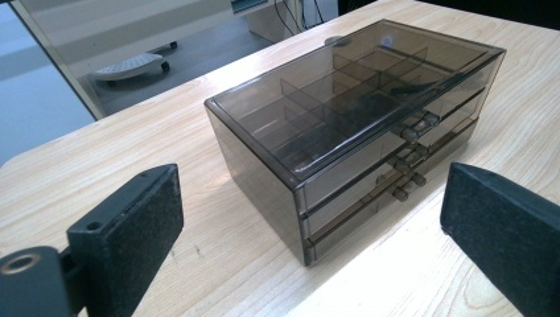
Compute the depth difference, the spot at pixel (176,284) minus the spot at pixel (144,266).
[a] 17.0 cm
[b] 29.1 cm
Answer: [a] 17.0 cm
Can you tell how far the spot at pixel (485,58) is from the camera?
[a] 109.1 cm
[b] 51.3 cm
[c] 24.1 cm
Answer: [c] 24.1 cm
Along the viewing direction, how far away is the spot at pixel (391,118)?
[a] 7.4 cm
[b] 20.4 cm
[c] 12.3 cm
Answer: [b] 20.4 cm
How much farther away does the spot at pixel (198,171) sit than the spot at pixel (354,182)?
[a] 40.1 cm
[b] 27.1 cm
[c] 18.3 cm
[d] 12.3 cm
Answer: [d] 12.3 cm
